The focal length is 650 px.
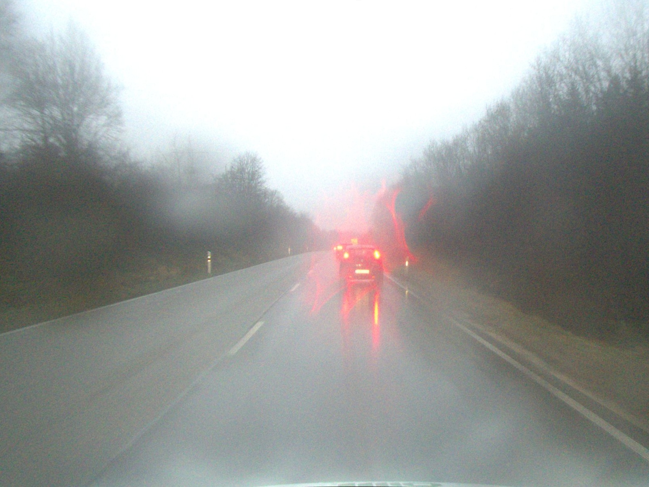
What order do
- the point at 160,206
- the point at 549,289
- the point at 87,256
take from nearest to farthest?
the point at 549,289, the point at 87,256, the point at 160,206

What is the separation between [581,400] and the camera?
6494 mm

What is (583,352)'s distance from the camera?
930cm

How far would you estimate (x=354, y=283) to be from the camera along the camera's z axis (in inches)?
938

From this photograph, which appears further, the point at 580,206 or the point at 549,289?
the point at 549,289

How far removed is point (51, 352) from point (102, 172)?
24.2 m

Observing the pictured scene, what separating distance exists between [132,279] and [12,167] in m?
6.27

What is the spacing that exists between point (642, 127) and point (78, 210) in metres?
20.2

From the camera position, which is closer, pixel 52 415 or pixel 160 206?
pixel 52 415

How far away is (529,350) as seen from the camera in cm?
995

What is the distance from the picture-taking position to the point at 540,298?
75.6ft

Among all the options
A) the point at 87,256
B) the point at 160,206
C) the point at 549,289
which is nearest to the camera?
the point at 549,289

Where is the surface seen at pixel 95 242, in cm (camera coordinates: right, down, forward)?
(-973, -3, 2833)

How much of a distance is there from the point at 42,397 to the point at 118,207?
2774cm

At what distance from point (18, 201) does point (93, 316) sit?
8.75 metres

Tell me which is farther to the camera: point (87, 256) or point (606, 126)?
point (87, 256)

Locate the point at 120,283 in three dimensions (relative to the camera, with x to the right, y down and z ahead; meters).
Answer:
(-7.62, 1.42, 24.95)

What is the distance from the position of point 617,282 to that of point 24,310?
14.3 meters

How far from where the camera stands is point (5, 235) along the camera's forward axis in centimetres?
2239

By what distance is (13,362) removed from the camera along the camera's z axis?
8.47m

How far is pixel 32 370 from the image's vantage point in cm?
797

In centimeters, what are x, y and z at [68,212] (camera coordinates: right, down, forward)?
(-985, -113, 2572)

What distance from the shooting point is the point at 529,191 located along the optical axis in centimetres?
2953
